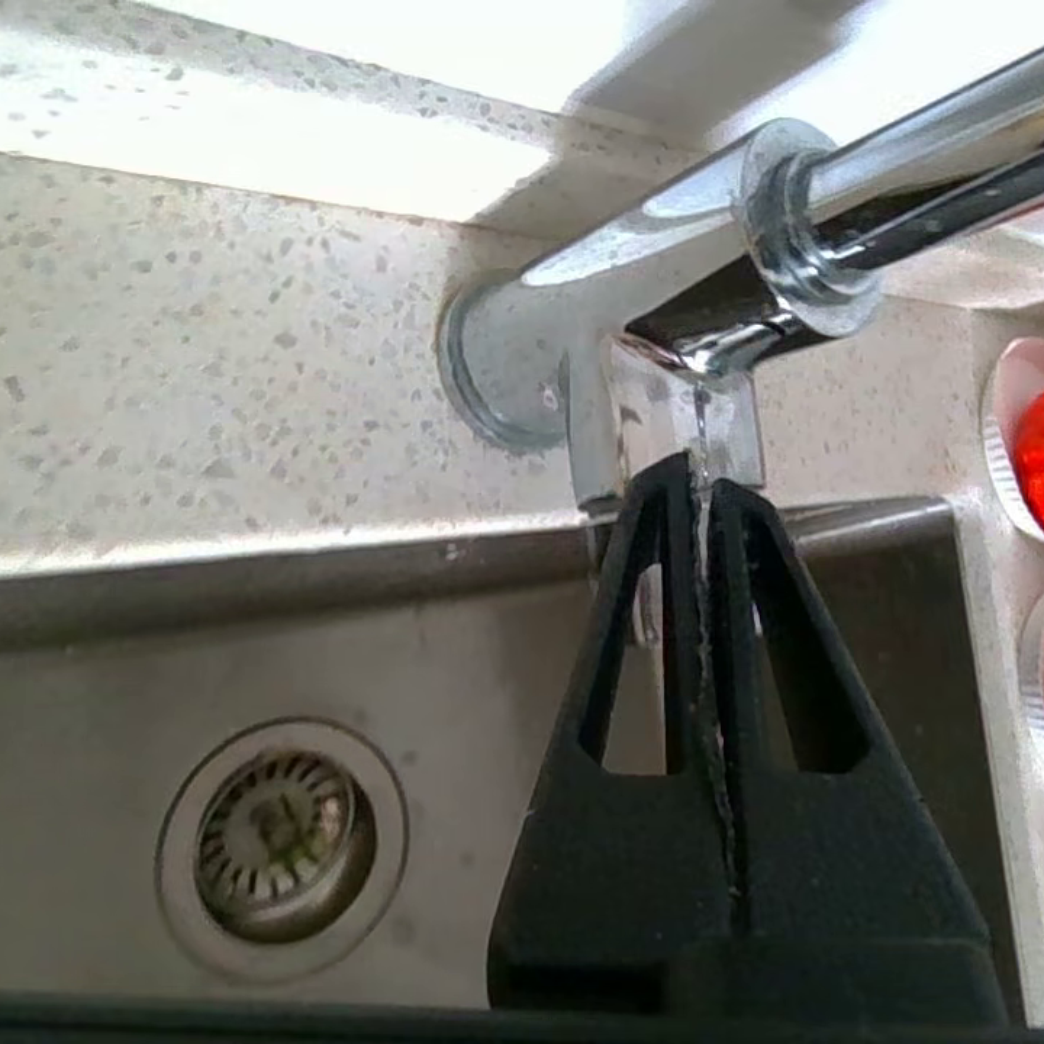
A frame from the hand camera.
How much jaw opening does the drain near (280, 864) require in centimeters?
About 11.4 cm.
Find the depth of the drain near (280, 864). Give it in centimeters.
About 43.5 cm.
